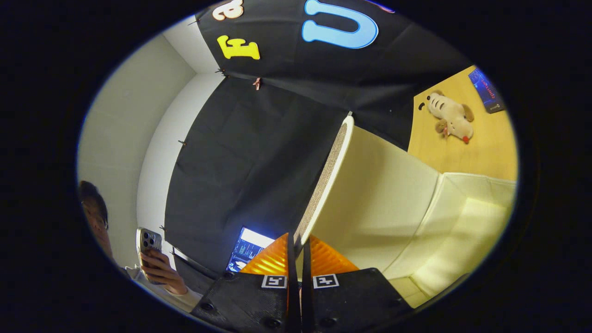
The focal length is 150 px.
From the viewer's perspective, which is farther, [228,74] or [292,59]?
[228,74]

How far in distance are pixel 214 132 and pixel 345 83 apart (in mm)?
1016

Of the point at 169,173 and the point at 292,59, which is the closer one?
the point at 292,59

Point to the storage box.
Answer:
(444,217)

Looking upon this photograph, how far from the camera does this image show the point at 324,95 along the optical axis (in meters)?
0.92

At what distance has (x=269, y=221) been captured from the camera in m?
0.93

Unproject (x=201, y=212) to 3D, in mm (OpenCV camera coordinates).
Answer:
(-755, 352, 955)

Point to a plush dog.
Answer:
(451,116)

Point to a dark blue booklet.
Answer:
[486,90]

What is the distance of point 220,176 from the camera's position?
0.97 m

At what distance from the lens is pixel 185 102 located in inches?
42.18

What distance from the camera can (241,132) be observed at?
3.254 ft

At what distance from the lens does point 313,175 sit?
36.57 inches

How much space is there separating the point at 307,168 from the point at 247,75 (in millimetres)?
1069

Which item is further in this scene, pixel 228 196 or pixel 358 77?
pixel 228 196

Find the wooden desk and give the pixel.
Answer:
(467, 152)

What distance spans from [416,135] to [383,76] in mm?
401

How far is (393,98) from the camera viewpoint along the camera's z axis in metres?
0.67

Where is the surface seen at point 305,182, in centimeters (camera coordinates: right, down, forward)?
(3.3, 6.9, 92.9)

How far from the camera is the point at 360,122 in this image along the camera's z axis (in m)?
0.92

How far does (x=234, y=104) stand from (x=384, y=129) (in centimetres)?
114.5

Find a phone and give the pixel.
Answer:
[149, 245]
